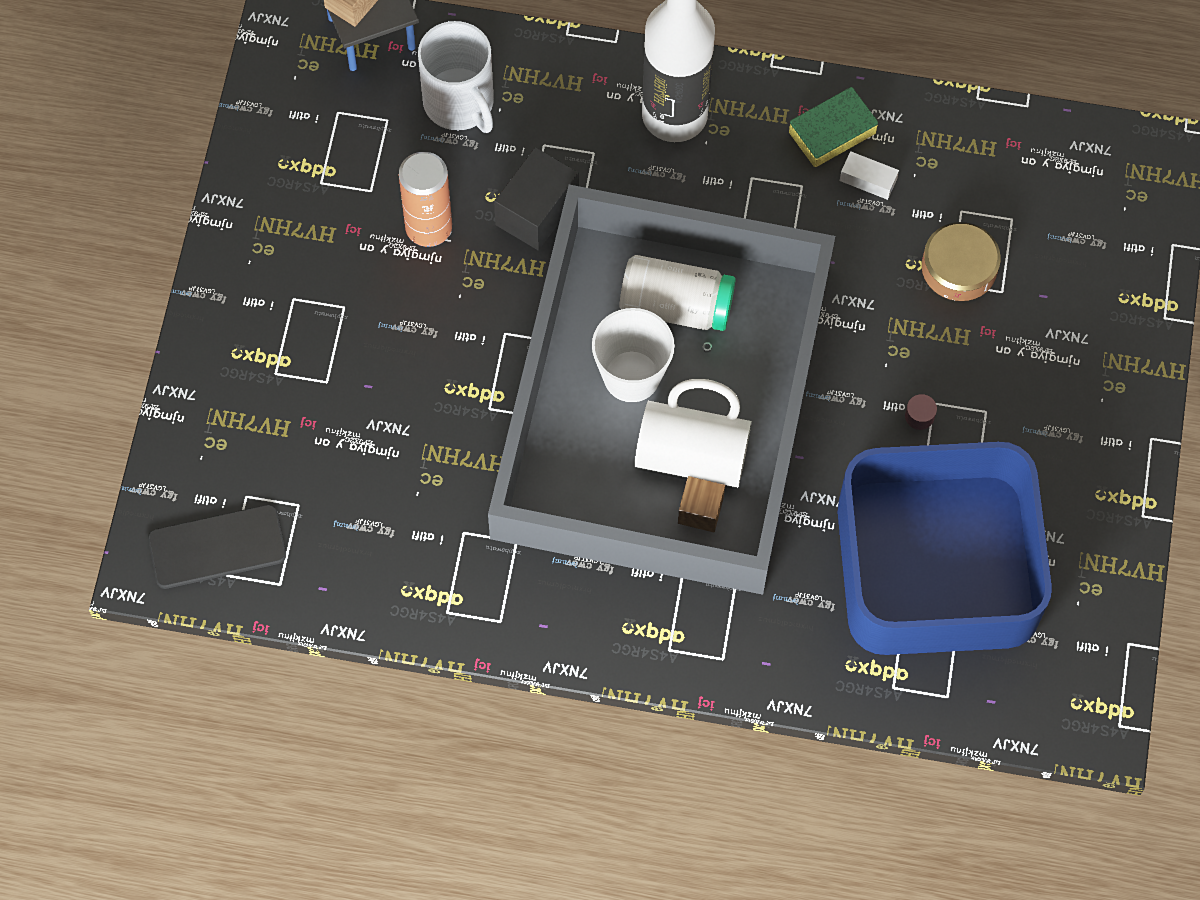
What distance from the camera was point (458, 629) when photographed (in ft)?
10.033

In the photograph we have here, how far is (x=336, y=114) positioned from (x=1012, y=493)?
2.899 feet

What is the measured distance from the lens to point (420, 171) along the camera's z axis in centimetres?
311.5

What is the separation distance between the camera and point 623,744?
3779 millimetres

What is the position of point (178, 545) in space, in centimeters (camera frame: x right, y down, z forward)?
(-45.3, 10.3, 308.3)

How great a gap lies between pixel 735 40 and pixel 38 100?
1.012 m

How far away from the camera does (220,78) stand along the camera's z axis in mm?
4154

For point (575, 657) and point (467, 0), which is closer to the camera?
point (575, 657)

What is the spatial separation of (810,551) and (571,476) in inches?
10.70

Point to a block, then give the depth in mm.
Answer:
(869, 175), 3242 mm

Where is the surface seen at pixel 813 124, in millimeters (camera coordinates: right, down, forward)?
(243, -370, 3261)

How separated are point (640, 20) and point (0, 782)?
1427 millimetres

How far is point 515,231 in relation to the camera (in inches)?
126.81

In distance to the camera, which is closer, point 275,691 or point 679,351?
point 679,351

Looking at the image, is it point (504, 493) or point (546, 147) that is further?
point (546, 147)

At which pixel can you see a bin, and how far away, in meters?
(943, 548), 3.093 meters

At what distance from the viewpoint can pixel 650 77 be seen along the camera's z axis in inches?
125.07

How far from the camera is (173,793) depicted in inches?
147.61

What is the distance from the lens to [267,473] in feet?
10.251
